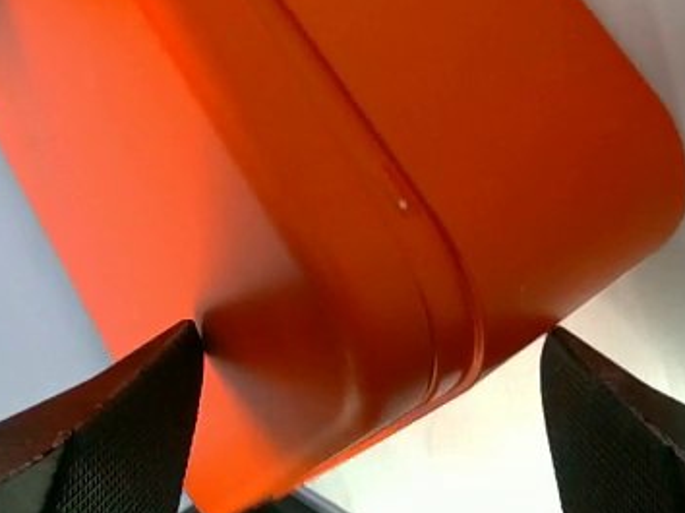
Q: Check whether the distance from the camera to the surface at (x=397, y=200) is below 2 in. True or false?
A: False.
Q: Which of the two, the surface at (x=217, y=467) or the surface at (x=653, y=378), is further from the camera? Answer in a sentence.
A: Of the surface at (x=217, y=467) and the surface at (x=653, y=378), the one farther from the camera is the surface at (x=217, y=467).
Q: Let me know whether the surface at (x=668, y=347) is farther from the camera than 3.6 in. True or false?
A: True.
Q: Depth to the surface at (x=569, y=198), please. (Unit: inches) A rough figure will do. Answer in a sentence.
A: The surface at (x=569, y=198) has a depth from the camera of 5 in.
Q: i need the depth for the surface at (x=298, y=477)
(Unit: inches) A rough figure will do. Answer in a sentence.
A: In this image, the depth of the surface at (x=298, y=477) is roughly 6 in.
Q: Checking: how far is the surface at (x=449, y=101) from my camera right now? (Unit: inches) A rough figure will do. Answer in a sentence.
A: The camera is separated from the surface at (x=449, y=101) by 4 in.
